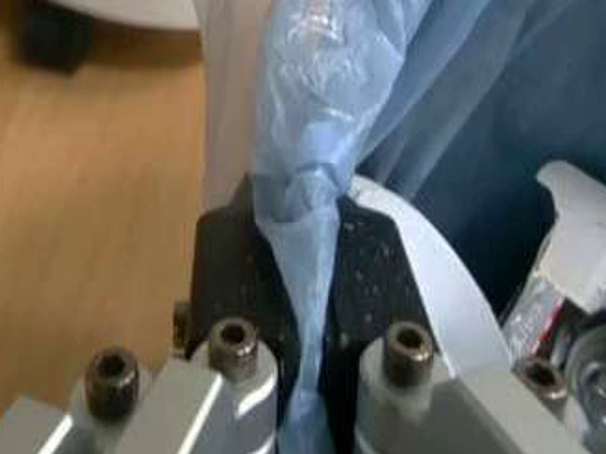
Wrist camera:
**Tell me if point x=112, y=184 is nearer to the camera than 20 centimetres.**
No.

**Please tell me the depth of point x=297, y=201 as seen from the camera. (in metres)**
Around 0.104 metres.

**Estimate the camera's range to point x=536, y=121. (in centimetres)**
The depth is 22.3 centimetres.

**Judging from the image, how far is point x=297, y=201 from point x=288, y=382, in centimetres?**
Approximately 2.3 centimetres.

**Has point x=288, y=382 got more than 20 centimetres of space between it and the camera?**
No.

